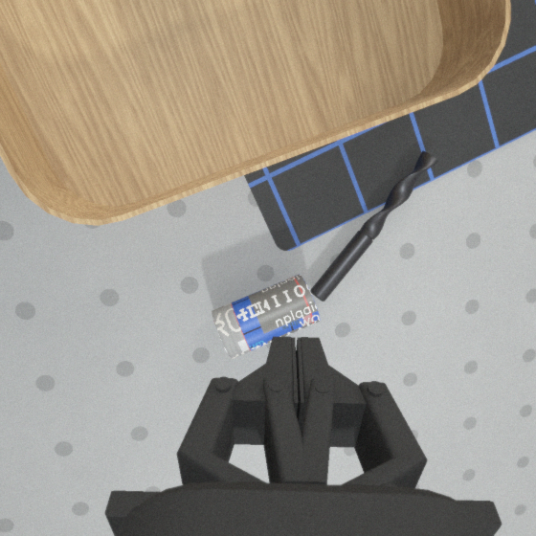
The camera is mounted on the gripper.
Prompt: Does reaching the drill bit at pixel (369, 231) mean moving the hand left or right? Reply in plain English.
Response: Hmm, right.

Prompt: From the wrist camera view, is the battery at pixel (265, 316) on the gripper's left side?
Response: Yes.

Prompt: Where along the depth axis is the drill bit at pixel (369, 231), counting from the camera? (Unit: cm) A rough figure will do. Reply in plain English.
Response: Its depth is about 29 centimeters.

